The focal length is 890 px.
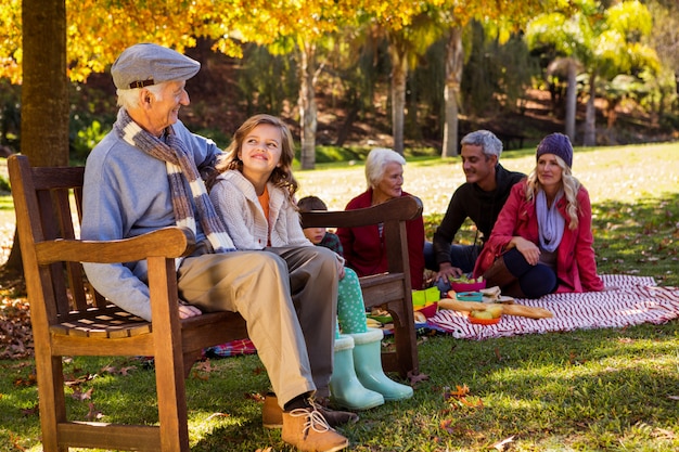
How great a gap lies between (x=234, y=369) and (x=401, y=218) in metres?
1.33

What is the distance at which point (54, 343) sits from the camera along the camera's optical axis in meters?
3.22

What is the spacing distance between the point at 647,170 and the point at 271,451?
46.6ft

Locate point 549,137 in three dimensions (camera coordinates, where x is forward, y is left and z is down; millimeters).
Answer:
(6352, -1502, -636)

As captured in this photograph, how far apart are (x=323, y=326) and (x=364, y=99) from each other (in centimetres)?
2984

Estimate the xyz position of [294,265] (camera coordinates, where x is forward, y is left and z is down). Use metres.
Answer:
(3.54, 0.18, 0.16)

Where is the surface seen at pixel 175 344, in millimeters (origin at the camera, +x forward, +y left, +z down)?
(2990, 554, 398)

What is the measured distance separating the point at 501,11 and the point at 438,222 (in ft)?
8.92

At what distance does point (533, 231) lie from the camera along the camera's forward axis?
6.50 m

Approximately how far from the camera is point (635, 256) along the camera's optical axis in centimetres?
849

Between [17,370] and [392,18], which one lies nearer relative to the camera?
[17,370]

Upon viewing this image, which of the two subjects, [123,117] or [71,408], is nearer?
[123,117]

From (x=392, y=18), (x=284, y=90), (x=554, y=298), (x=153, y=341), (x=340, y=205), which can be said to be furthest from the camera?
(x=284, y=90)

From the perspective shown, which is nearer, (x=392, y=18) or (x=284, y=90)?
(x=392, y=18)

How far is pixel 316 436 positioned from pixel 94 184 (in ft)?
4.12

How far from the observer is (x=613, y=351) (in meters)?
4.48

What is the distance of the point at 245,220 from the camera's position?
3848 mm

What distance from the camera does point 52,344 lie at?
3.22 metres

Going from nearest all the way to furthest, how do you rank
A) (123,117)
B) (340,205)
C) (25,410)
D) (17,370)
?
(123,117), (25,410), (17,370), (340,205)

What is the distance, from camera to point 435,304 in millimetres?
5906

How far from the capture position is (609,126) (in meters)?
41.4

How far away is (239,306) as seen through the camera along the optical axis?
126 inches

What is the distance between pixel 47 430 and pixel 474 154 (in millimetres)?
4161
